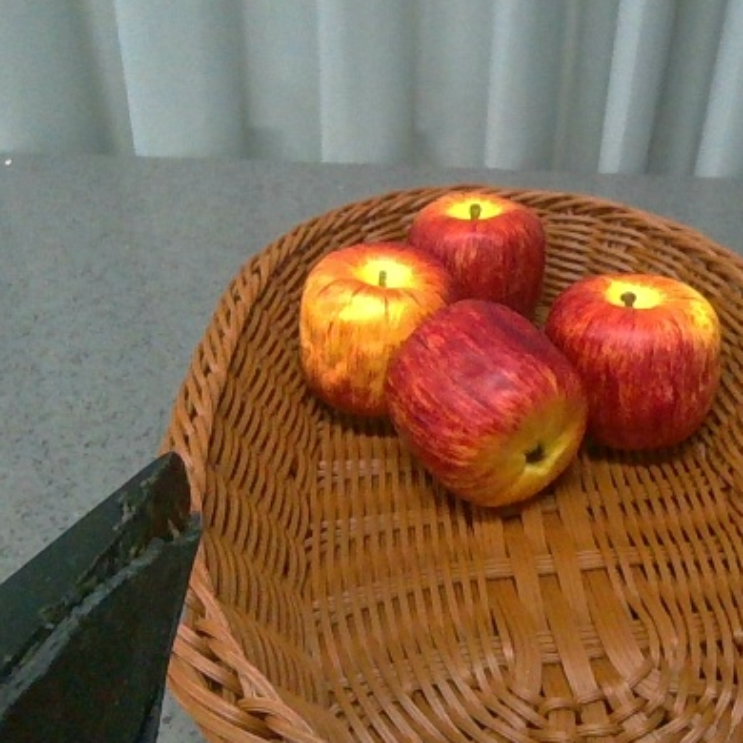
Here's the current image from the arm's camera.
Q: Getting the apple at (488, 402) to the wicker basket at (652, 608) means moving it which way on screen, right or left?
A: right
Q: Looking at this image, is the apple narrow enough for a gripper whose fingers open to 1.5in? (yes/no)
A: no
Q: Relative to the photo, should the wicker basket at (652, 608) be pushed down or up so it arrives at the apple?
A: up
